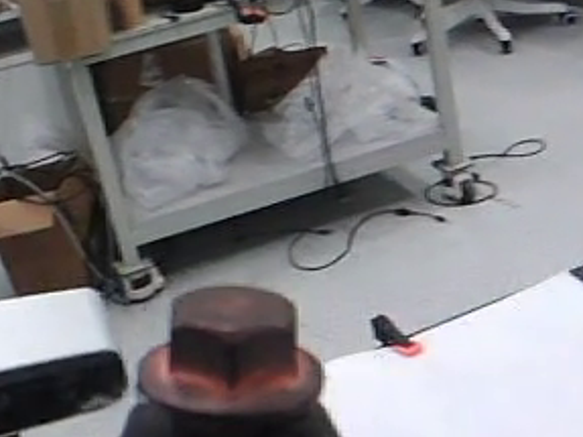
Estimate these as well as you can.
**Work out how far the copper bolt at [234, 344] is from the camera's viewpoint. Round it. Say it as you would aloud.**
Ten centimetres

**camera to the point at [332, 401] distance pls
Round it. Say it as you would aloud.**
Seventy-seven centimetres

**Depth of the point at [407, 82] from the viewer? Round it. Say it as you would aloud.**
Two hundred seventy-four centimetres

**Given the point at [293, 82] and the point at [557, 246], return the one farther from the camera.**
The point at [293, 82]

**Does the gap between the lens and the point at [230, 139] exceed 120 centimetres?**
Yep

